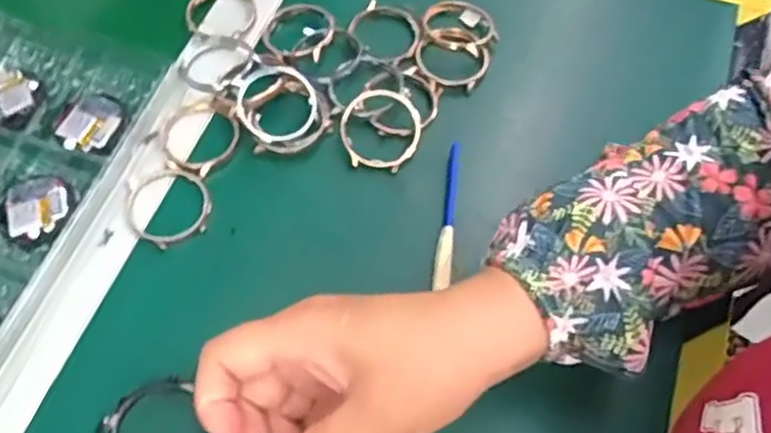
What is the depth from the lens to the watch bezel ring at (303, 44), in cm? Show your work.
Edges: (262, 33), (335, 33)
Real size parallel to the image plane ≈ 4.6 cm
Size in pixels = 335 - 262 = 73 px
Focal length ≈ 710 px
Depth = focal length × real size / size in pixels = 710 × 4.6 / 73 = 44.7 cm
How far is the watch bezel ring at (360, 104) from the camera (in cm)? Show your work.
Edges: (339, 130), (422, 130)
Real size parallel to the image plane ≈ 4.8 cm
Size in pixels = 422 - 339 = 83 px
Depth = focal length × real size / size in pixels = 710 × 4.8 / 83 = 41.1 cm
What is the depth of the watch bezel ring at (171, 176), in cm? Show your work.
Edges: (130, 230), (206, 183)
Real size parallel to the image plane ≈ 4.8 cm
Size in pixels = √((206 - 130)² + (230 - 183)²) = 89 px
Depth = focal length × real size / size in pixels = 710 × 4.8 / 89 = 38.3 cm
